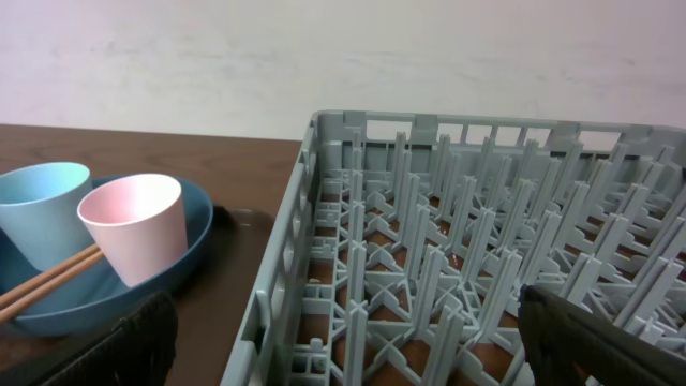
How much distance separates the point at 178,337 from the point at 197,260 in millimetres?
65

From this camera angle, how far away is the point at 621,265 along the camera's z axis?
1.176 ft

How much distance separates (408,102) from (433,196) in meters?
0.188

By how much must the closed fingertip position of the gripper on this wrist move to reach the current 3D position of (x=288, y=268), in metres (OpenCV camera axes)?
(-0.036, 0.021, 0.156)

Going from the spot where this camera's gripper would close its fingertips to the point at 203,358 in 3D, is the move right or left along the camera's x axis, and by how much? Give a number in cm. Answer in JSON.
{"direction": "left", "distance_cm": 10.2}

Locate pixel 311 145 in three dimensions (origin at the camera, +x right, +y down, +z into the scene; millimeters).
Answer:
(-31, -50, 379)

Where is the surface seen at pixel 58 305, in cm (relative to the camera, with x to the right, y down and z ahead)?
(-23.7, 9.6, 29.0)

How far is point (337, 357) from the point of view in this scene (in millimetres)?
251

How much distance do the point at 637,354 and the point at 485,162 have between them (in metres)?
0.382

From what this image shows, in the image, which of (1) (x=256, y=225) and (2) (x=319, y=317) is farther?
(1) (x=256, y=225)

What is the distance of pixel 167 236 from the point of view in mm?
279

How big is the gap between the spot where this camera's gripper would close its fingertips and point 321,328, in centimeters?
20.4

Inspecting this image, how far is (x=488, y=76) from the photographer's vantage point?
53.7 cm

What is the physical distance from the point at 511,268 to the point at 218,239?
28.8 centimetres

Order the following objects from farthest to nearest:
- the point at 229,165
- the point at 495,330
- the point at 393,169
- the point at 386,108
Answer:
the point at 386,108 > the point at 229,165 > the point at 393,169 > the point at 495,330

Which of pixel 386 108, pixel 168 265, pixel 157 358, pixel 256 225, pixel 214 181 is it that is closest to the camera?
pixel 157 358

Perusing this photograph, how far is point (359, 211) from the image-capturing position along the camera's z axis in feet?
0.929

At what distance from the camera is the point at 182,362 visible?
255mm

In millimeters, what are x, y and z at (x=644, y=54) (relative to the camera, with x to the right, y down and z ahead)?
(446, -201, 504)

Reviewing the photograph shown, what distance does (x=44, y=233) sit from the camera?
0.955 feet

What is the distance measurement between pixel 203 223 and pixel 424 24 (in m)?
0.414

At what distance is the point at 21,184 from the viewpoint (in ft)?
1.017

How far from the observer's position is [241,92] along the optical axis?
582 mm

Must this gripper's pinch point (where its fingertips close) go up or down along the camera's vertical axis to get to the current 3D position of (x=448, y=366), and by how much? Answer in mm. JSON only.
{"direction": "down", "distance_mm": 74}

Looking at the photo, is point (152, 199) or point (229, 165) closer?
point (152, 199)

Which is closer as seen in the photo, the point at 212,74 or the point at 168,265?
the point at 168,265

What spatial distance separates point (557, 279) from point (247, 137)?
20.06 inches
